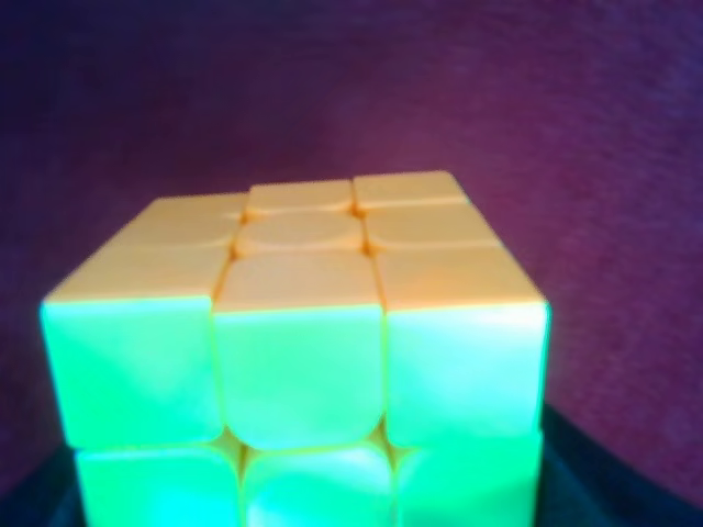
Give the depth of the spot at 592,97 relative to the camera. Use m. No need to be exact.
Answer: 0.22 m
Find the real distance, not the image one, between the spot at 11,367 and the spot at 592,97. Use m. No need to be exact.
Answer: 0.21 m
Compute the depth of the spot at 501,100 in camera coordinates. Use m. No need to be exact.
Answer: 0.22 m
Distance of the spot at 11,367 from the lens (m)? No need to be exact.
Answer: 0.23 m
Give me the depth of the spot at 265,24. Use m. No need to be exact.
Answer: 0.21 m
